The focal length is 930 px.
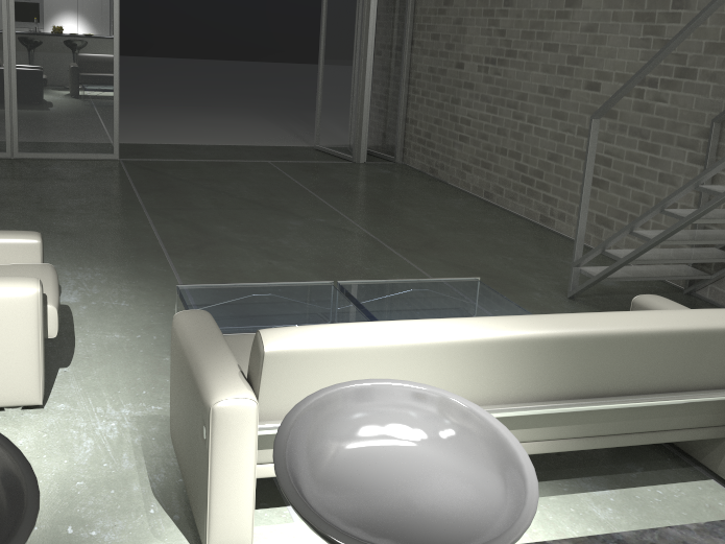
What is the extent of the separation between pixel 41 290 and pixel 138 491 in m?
0.93

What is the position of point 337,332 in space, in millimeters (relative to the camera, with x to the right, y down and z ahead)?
(-74, 177, 2716)

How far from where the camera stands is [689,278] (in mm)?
5768

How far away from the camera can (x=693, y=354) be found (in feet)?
10.3

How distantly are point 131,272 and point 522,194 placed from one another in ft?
12.6

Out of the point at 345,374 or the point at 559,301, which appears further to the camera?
the point at 559,301

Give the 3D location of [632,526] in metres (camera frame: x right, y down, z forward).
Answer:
(0.91, 0.86, 3.16)

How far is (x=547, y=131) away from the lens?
7.76m

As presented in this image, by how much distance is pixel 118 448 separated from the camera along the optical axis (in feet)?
11.2

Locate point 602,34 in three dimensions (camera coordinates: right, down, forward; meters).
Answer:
(1.79, -1.77, 6.97)

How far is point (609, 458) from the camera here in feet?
12.0

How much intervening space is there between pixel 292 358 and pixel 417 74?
320 inches

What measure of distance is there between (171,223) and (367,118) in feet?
13.4

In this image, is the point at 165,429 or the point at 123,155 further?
the point at 123,155

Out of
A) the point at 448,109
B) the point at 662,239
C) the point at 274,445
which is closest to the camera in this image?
the point at 274,445

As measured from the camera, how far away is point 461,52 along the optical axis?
9.27 m

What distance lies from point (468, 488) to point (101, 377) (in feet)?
9.06

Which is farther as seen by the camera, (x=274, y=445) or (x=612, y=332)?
(x=612, y=332)

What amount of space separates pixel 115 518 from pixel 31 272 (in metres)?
1.54

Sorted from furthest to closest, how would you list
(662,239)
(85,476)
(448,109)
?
(448,109)
(662,239)
(85,476)

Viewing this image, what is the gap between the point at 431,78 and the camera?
1000 cm

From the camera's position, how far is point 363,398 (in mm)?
1752

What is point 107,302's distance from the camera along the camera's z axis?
5082mm
